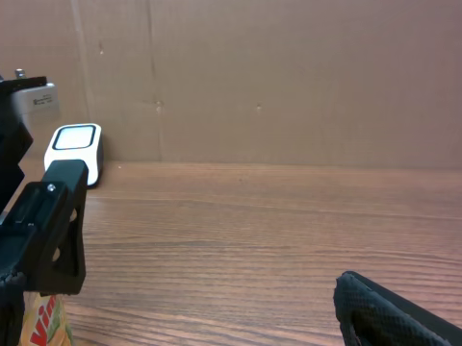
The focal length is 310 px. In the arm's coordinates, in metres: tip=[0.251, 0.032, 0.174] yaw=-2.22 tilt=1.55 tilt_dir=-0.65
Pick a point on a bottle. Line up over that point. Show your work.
Bottle: pixel (46, 322)
Where the gripper would land: below the picture
Error right in the picture ≈ -0.093 m
Error up in the picture ≈ 0.066 m
Picture right, in the arm's axes = (cos(yaw), sin(yaw)) = (cos(-2.22), sin(-2.22)) = (-0.605, -0.797)
Picture up, in the arm's axes = (-sin(yaw), cos(yaw)) = (0.797, -0.605)
Move = error right × picture right + error up × picture up = -0.093 × (-0.605, -0.797) + 0.066 × (0.797, -0.605) = (0.109, 0.034) m
New position = tip + move = (0.251, 0.032) + (0.109, 0.034) = (0.360, 0.066) m
Length of the move = √(0.109² + 0.034²) = 0.114 m
Lined up to begin with (within 0.02 m)? 0.114 ≥ 0.02, so no
